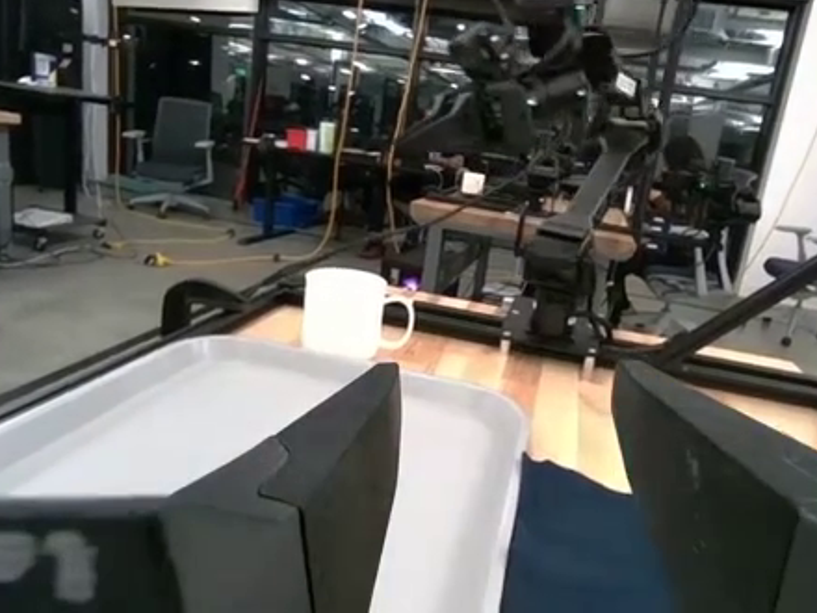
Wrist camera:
The remaining forward travel before the fingers are even with the tray near 143,430 is 300 mm.
The tray near 143,430 lies to the gripper's left.
